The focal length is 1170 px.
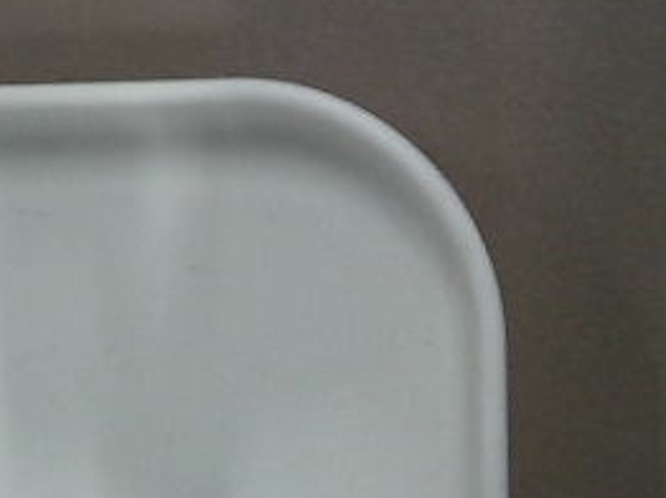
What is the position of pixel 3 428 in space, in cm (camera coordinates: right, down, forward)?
(-4.9, 2.7, 18.2)

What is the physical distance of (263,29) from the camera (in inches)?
6.65

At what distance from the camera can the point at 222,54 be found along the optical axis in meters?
0.171

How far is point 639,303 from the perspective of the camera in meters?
0.165

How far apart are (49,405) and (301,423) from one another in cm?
3.8

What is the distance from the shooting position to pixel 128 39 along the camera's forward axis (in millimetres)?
173

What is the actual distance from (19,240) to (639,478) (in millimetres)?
96

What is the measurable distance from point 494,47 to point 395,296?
0.038 metres

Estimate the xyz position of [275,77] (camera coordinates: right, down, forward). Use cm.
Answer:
(-0.8, -2.5, 16.9)

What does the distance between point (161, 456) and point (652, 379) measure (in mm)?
71

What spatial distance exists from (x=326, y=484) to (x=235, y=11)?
0.069 m

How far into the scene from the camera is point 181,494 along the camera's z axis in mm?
178

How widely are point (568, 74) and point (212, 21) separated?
5.2 cm

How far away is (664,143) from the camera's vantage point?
0.160 m

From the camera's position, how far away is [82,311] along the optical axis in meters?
0.177

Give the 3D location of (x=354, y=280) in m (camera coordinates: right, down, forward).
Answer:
(0.003, 0.004, 0.169)

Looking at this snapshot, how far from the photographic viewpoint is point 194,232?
172mm

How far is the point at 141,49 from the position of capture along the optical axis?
0.568ft
